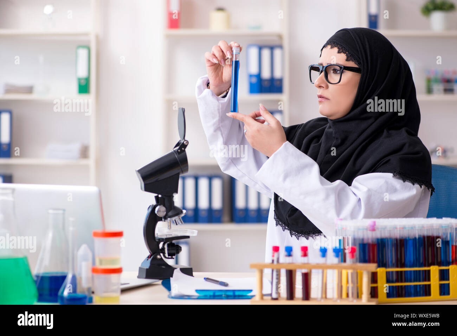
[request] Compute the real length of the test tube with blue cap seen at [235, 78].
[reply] Approximately 0.16 m.
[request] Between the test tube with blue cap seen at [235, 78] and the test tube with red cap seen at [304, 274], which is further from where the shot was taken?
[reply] The test tube with blue cap.
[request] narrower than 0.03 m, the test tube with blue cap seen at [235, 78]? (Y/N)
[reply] Y.
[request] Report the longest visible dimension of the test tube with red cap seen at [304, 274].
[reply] Approximately 0.10 m.
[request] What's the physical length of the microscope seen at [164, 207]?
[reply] Approximately 0.38 m.
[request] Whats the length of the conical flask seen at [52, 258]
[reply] Approximately 0.18 m.
